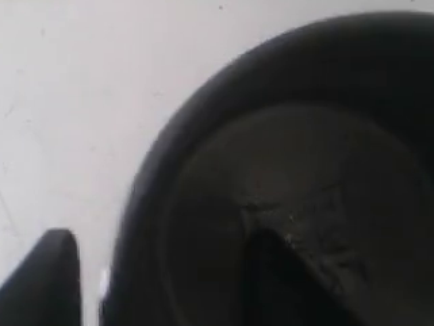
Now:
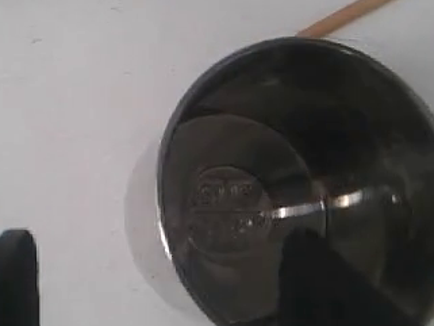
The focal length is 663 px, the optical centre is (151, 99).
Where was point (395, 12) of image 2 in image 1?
out of view
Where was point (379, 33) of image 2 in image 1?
out of view
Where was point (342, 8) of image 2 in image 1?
out of view
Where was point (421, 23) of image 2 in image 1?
out of view
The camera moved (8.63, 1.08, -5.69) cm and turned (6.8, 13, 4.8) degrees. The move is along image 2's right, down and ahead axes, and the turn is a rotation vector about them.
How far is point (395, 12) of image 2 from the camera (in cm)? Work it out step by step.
In image 1: out of view, so can't triangulate
Depth ≈ 28.6 cm
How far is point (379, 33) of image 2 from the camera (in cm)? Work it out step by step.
In image 1: out of view, so can't triangulate
Depth ≈ 28.2 cm
